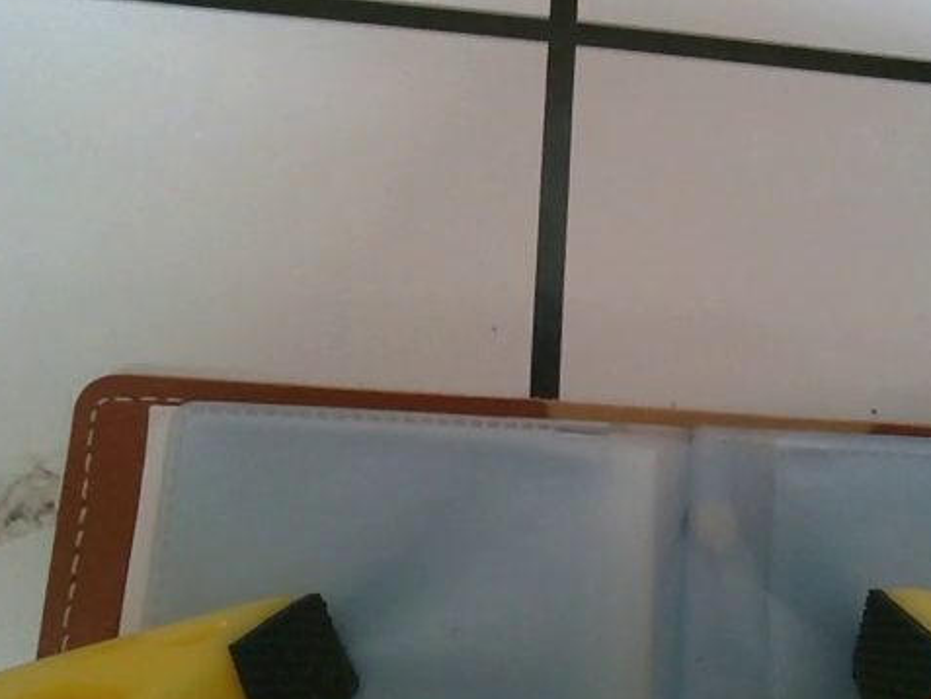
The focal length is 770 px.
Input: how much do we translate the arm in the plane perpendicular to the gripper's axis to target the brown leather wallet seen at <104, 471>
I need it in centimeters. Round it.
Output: 6 centimeters left, 2 centimeters up
